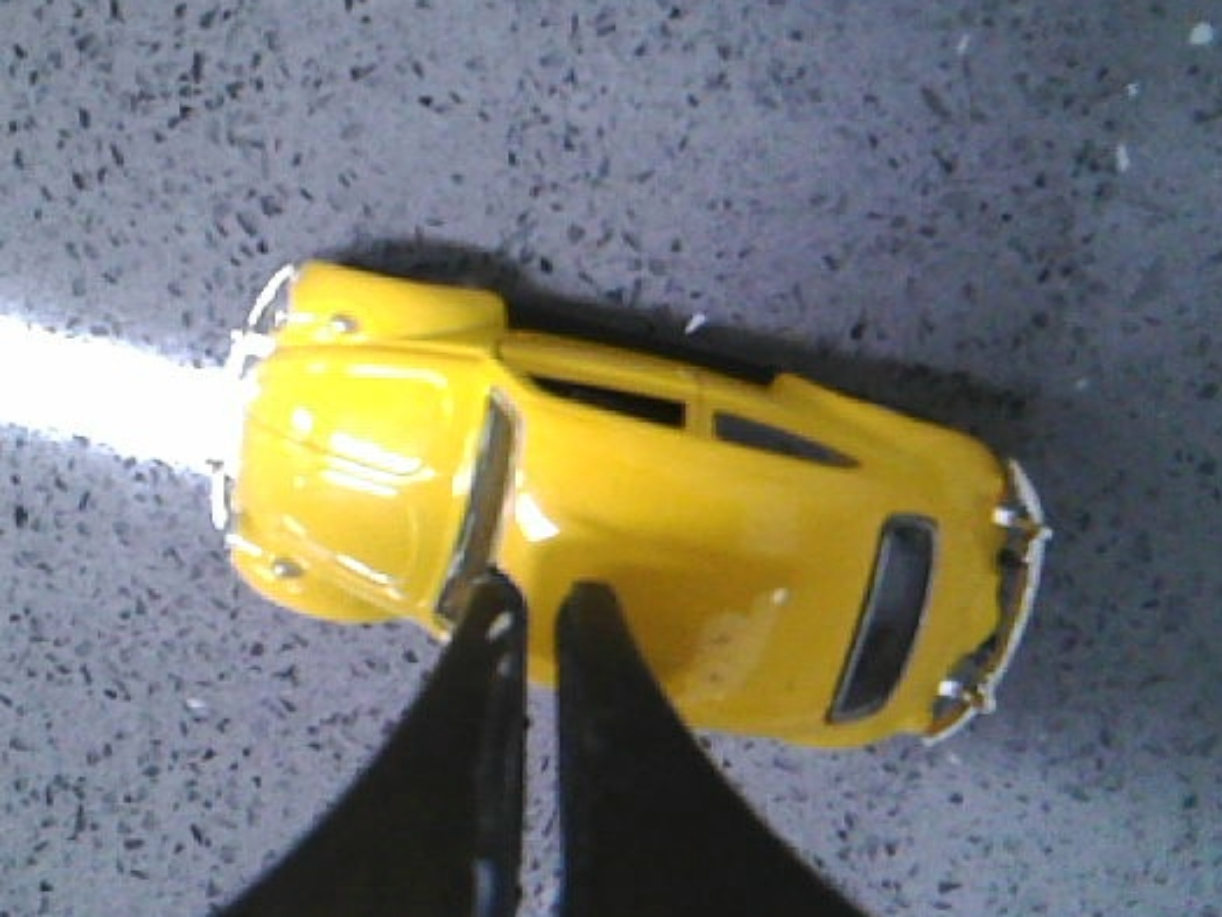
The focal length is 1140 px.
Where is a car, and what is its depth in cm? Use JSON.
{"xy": [819, 556], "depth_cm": 13.7}
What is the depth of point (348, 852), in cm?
7.0
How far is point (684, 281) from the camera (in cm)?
17.0
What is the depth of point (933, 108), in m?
0.164
